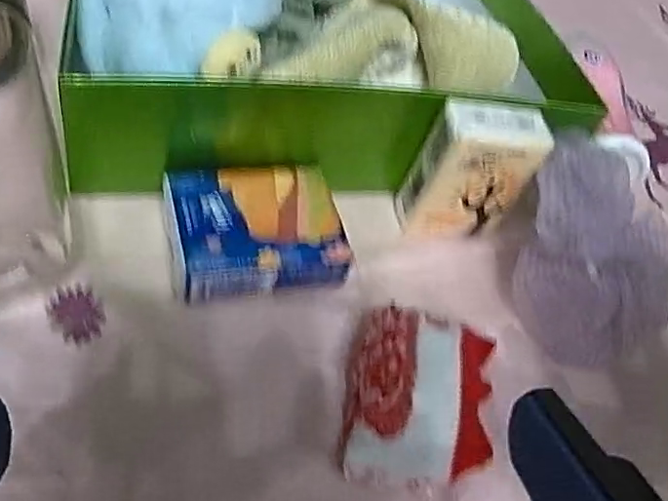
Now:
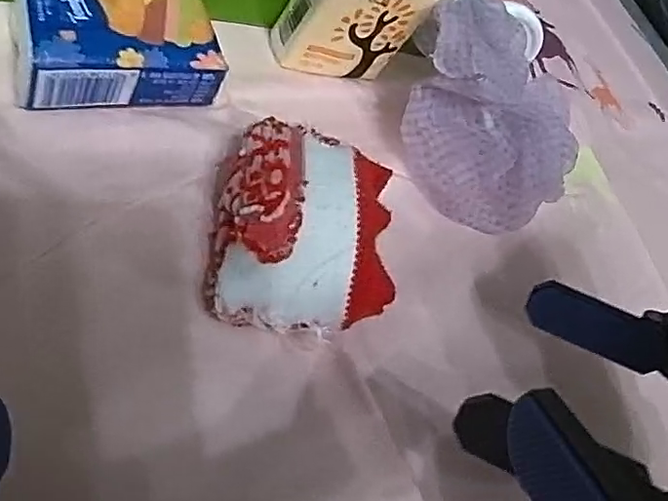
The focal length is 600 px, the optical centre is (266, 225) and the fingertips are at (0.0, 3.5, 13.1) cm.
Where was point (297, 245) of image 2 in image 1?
[408, 423]
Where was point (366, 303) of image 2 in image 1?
[469, 460]
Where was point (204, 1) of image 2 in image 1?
[330, 186]
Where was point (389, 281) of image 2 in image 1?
[488, 441]
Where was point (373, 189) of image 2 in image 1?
[476, 364]
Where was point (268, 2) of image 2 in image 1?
[391, 166]
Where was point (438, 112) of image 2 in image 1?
[544, 270]
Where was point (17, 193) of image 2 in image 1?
[181, 381]
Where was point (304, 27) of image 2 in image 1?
[422, 198]
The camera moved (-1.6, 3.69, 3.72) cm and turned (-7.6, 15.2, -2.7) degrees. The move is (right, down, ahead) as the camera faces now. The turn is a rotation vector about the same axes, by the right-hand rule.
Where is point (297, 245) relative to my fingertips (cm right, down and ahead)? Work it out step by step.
Same point in image 1: (408, 423)
Lens distortion: too large to triangulate
Depth by eye ≈ 16.6 cm
Right of the camera = (x - centre x) × depth / focal length = (297 - 266) × 16.6 / 600 = 0.9 cm
Down from the camera = (y - centre y) × depth / focal length = (245 - 225) × 16.6 / 600 = 0.6 cm
From the fingertips = (right, down, depth) - fingertips = (0.9, 0.6, 16.6) - (0.0, 3.5, 13.1) = (0.9, -2.9, 3.5) cm
Is that point where the fingertips would close? no
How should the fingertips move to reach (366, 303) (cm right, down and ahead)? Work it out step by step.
Same point in image 1: (469, 460)
Lens distortion: too large to triangulate
Depth by eye ≈ 17.7 cm
Right of the camera = (x - centre x) × depth / focal length = (366 - 266) × 17.7 / 600 = 3.0 cm
Down from the camera = (y - centre y) × depth / focal length = (303 - 225) × 17.7 / 600 = 2.3 cm
From the fingertips = (right, down, depth) - fingertips = (3.0, 2.3, 17.7) - (0.0, 3.5, 13.1) = (3.0, -1.2, 4.6) cm
Is that point where the fingertips would close? no
